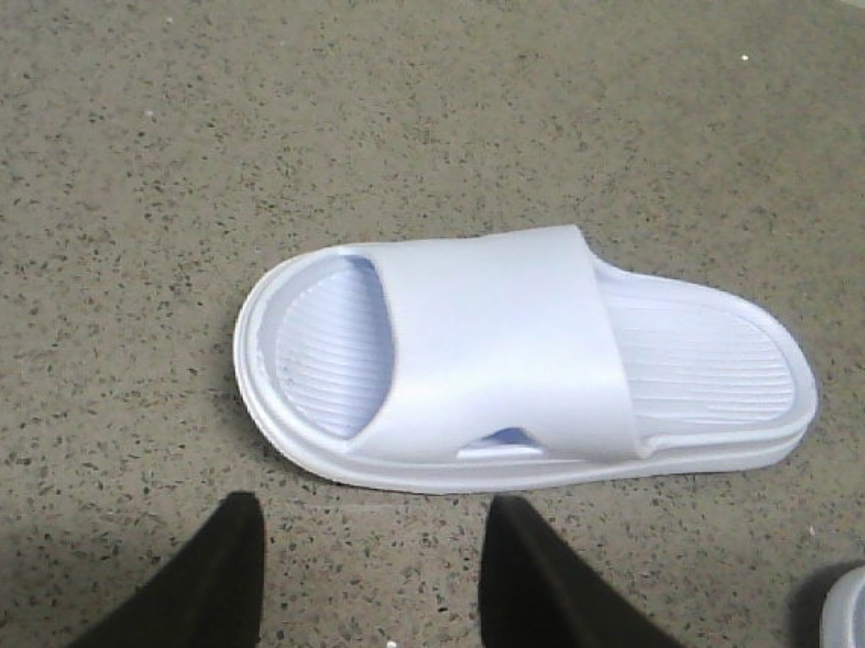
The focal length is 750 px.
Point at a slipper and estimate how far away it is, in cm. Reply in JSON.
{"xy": [492, 363], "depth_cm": 24.2}
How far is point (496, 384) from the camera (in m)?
0.239
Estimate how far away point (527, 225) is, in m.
0.349
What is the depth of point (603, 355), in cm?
24.4
